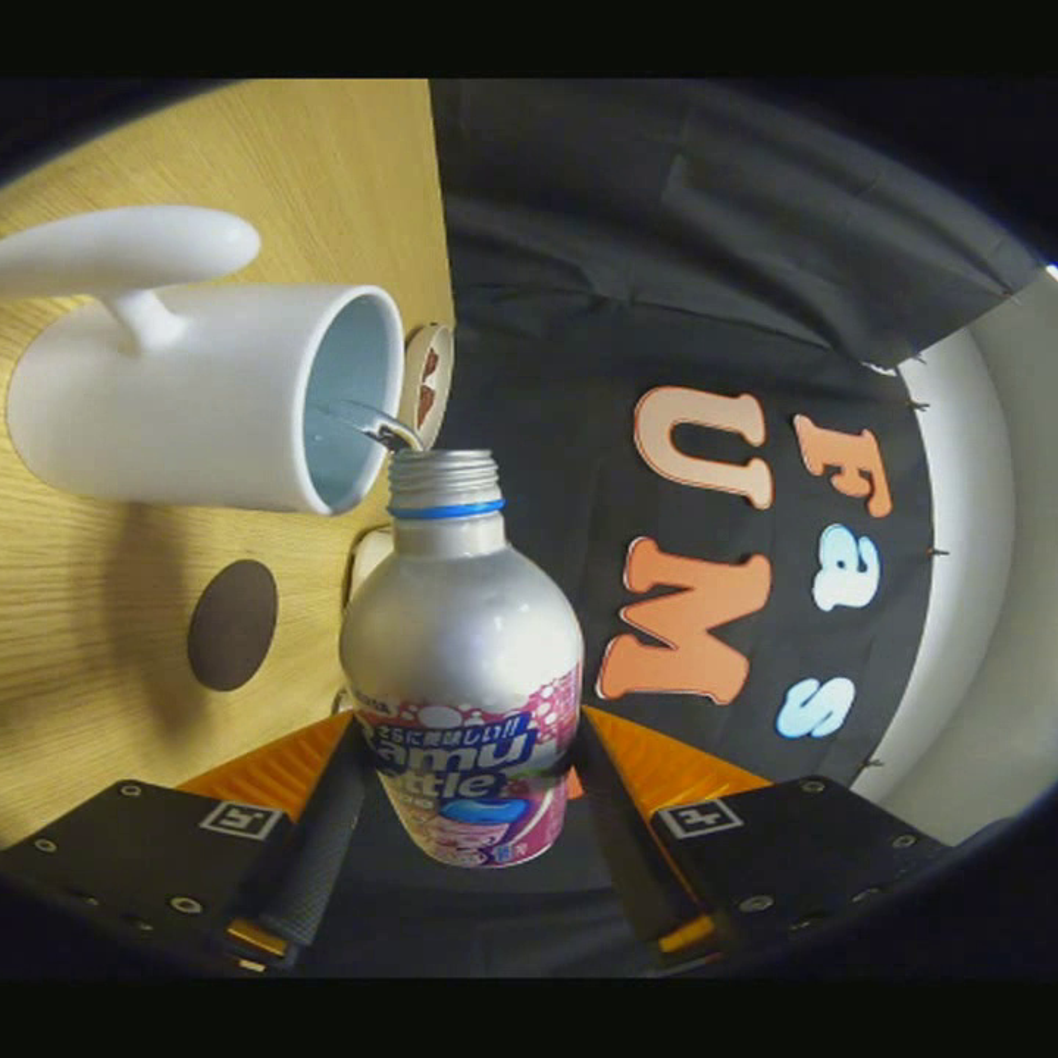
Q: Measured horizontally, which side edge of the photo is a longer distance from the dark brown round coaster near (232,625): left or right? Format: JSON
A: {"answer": "right"}
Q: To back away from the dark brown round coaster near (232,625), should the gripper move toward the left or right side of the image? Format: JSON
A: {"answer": "right"}
